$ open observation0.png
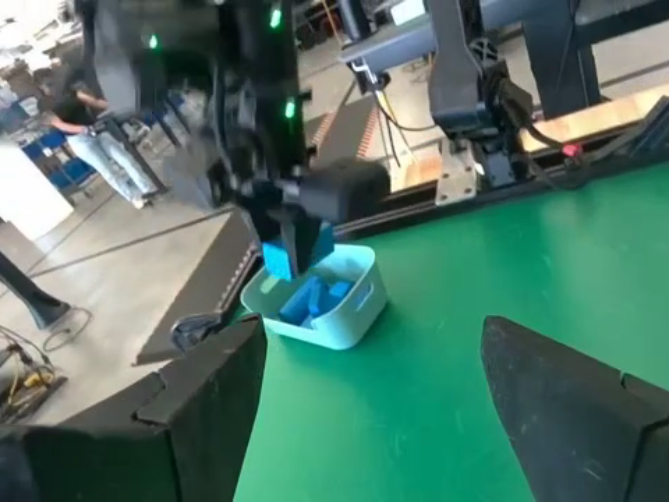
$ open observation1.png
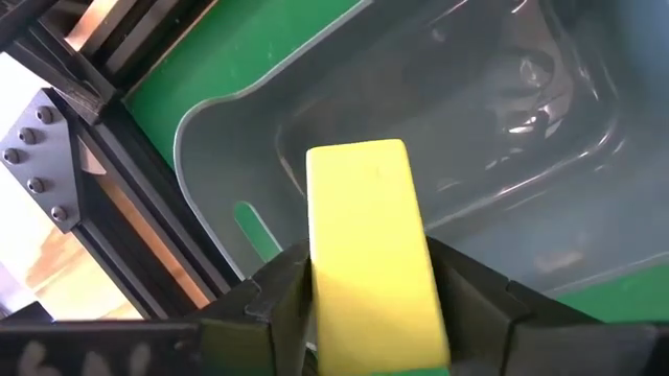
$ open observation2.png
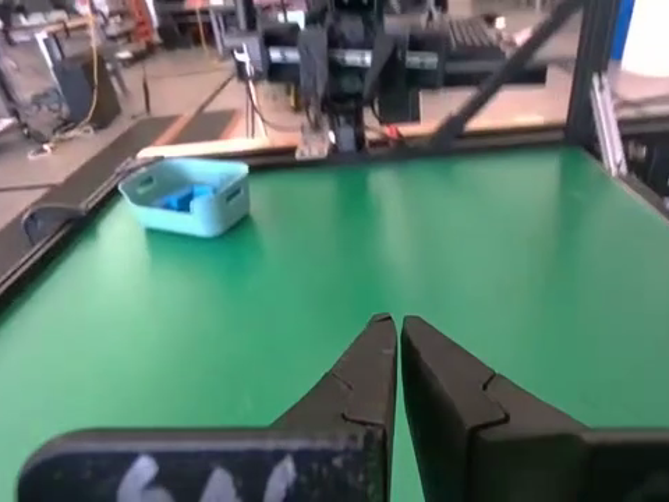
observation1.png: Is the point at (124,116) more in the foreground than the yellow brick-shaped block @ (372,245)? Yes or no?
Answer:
No.
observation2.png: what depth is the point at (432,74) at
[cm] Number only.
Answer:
47
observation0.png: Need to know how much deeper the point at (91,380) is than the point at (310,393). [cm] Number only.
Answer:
218
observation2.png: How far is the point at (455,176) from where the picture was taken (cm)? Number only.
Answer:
66
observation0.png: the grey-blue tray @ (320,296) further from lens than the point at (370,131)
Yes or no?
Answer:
No.
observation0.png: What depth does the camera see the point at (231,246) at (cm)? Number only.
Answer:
316
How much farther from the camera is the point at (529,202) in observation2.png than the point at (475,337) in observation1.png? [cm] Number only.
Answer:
49
